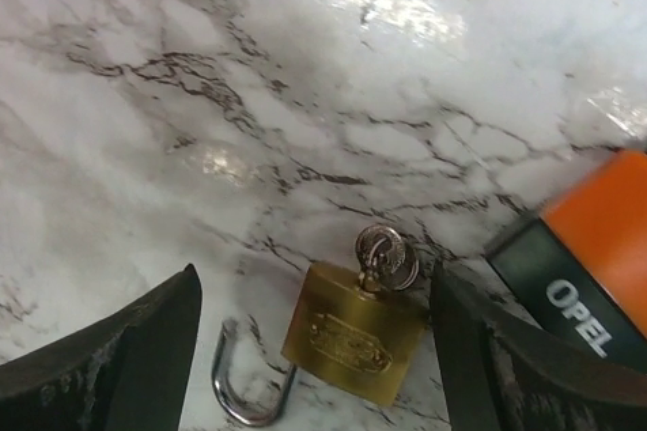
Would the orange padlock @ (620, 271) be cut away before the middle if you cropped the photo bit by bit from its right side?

Yes

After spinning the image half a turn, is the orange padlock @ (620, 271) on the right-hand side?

No

